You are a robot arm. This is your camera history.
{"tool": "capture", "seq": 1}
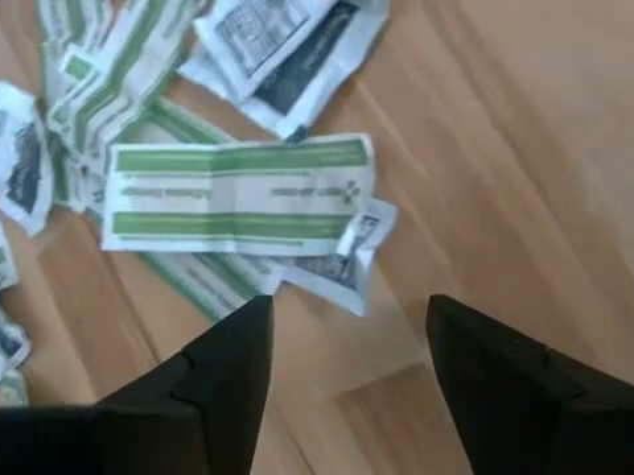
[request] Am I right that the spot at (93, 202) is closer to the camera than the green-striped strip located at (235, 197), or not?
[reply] no
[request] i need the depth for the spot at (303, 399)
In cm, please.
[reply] 13.0 centimeters
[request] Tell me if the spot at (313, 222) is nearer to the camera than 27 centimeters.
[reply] yes
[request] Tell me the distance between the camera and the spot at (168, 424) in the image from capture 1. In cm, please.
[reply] 4.8 centimeters
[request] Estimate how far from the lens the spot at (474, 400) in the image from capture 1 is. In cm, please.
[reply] 8.2 centimeters
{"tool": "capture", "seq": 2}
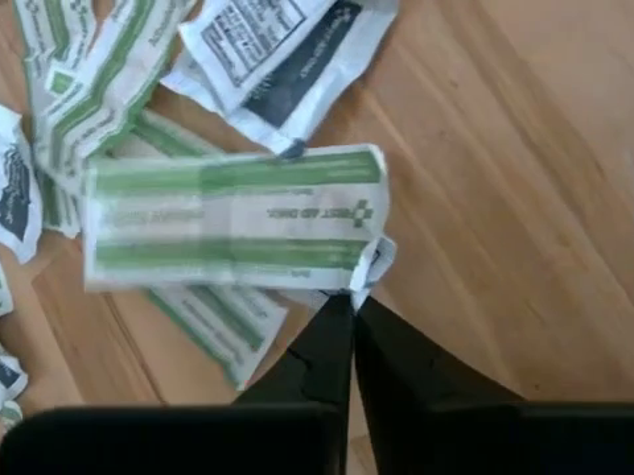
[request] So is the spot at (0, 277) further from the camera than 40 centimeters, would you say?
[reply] no
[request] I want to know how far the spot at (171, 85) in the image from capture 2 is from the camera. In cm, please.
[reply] 12.4 centimeters
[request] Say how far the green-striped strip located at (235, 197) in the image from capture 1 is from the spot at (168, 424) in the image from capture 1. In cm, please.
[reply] 8.9 centimeters
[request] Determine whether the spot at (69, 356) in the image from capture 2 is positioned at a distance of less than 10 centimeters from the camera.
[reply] no
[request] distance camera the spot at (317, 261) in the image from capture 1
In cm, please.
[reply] 11.9 centimeters
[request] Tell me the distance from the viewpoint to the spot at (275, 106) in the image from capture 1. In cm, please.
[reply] 12.0 centimeters
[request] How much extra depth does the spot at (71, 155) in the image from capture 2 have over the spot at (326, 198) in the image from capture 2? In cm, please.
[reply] 4.3 centimeters
